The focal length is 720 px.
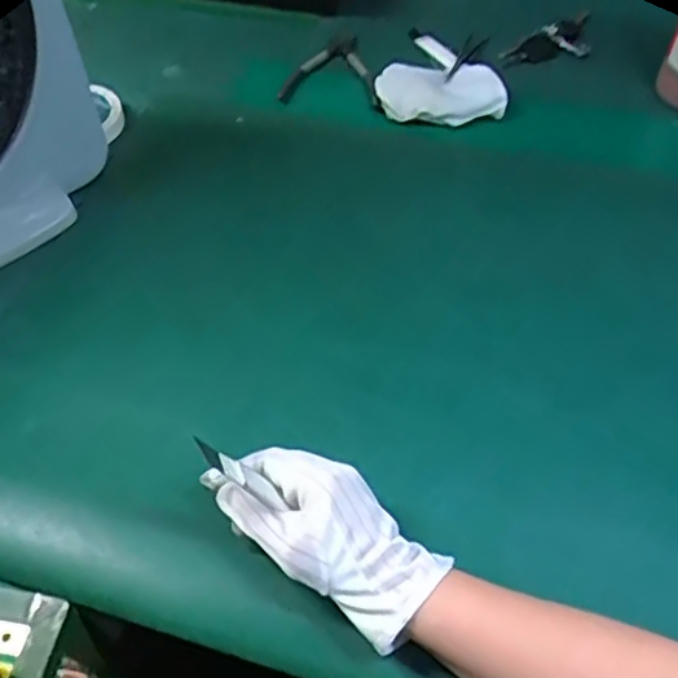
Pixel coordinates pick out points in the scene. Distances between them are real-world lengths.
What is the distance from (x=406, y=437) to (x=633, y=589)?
18.4 centimetres

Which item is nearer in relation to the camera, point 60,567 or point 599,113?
point 60,567

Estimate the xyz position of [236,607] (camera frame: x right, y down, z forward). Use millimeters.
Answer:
(-65, 169, 453)

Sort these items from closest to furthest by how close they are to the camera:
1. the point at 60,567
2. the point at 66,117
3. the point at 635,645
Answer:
the point at 635,645 → the point at 60,567 → the point at 66,117

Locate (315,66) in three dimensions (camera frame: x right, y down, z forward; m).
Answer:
(-0.025, -0.290, 0.765)

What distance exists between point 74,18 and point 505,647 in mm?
782

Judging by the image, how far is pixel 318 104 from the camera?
28.47 inches

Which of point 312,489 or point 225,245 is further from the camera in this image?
point 225,245

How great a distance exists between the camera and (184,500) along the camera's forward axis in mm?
503

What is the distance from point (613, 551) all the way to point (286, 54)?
607mm

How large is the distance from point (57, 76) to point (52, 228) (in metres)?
0.14

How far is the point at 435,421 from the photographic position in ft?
1.72

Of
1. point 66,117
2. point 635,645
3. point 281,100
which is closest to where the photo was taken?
point 635,645

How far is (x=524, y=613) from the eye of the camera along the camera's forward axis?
40.0 centimetres

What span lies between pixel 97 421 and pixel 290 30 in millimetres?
523

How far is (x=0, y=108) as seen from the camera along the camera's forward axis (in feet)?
1.87

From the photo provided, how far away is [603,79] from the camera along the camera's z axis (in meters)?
0.73

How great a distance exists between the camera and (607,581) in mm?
491

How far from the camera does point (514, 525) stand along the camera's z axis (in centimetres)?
50.9

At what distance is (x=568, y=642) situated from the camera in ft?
1.25

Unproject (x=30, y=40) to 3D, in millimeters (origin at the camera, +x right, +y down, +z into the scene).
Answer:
(-234, -226, 546)

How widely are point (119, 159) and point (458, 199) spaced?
328 mm

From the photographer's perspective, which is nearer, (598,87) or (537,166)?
(537,166)
